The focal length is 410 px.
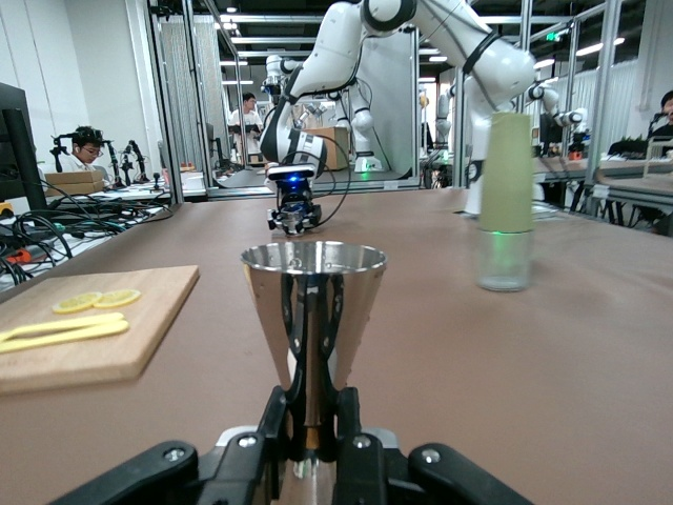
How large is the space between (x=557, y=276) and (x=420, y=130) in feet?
6.138

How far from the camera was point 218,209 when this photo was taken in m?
1.470

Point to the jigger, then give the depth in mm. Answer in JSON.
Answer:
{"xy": [312, 317], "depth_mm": 108}

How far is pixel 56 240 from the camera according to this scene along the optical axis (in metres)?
0.966

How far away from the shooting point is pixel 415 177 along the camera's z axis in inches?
92.52

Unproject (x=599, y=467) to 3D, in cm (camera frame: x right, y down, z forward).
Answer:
(16.4, 13.3, 25.5)

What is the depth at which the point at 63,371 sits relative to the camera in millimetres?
370

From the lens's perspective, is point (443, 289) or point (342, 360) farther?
point (443, 289)

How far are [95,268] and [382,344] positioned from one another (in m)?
0.616

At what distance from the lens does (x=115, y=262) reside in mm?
805

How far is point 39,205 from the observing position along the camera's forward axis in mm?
1094

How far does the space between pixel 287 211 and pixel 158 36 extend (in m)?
1.046

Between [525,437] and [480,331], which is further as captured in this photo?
[480,331]

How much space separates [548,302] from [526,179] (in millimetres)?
159

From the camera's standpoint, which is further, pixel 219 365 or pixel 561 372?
pixel 219 365

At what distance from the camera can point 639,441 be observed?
27.5cm

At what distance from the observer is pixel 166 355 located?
1.390 ft

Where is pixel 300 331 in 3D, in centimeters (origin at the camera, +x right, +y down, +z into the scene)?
(-1.1, 2.0, 11.0)
